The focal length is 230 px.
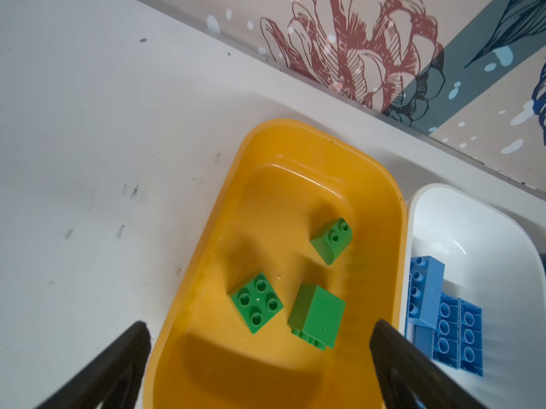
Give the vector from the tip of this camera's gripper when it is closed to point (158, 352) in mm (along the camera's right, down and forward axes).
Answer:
(-62, 34, 40)

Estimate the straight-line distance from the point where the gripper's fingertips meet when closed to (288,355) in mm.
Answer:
147

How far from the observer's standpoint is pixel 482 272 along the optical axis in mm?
292

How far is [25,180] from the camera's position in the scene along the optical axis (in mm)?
190

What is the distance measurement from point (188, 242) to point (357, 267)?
17.2 cm

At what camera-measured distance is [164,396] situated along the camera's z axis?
0.489 feet

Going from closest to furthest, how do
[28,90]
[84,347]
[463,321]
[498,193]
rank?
[84,347], [28,90], [463,321], [498,193]

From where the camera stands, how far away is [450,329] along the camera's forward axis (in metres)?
0.26

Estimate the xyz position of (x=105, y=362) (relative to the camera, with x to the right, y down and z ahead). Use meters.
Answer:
(-0.052, 0.046, 0.069)

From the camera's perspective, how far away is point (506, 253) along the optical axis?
27.5 centimetres

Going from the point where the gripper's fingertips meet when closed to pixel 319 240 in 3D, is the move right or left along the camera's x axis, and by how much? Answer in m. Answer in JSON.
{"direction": "right", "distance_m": 0.052}

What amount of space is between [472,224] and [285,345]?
0.25m

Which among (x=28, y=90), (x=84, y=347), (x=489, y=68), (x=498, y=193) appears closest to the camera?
(x=84, y=347)

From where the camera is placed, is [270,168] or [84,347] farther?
[270,168]

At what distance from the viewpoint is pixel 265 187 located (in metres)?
0.25

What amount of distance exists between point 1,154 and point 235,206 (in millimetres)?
213

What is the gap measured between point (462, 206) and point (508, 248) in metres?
0.07

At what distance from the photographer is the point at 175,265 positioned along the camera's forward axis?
0.21 meters

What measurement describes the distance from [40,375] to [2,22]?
0.32 metres

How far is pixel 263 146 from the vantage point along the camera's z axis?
0.23 meters

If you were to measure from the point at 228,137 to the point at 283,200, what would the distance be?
0.303 feet

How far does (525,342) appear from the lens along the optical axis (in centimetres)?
24.4

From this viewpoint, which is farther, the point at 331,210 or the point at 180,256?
the point at 331,210

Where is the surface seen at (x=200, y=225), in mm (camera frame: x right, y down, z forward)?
(-73, 19, 225)

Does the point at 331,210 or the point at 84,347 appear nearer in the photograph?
the point at 84,347

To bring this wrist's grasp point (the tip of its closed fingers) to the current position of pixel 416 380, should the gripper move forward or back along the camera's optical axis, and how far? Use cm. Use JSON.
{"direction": "back", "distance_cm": 2.2}

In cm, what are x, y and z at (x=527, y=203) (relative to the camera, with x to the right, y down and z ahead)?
(39.5, -0.2, 38.6)
